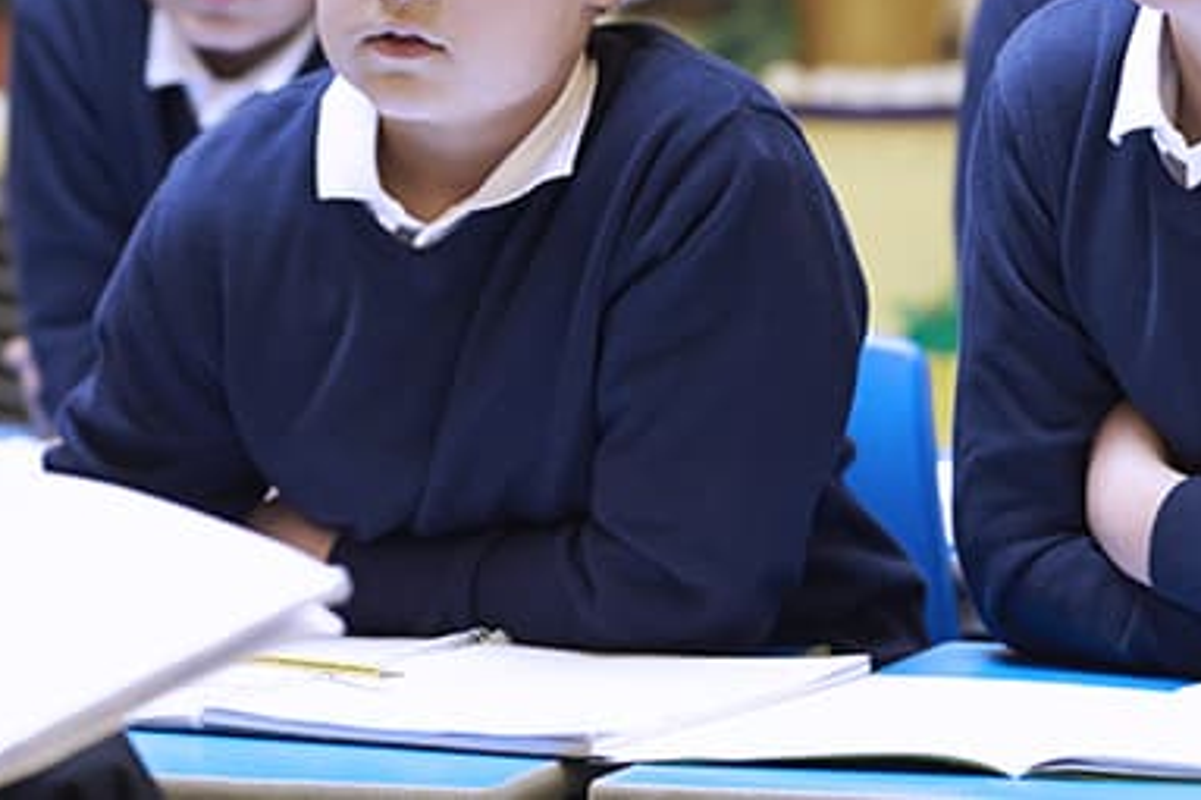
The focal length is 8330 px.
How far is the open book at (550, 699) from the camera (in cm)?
333.7
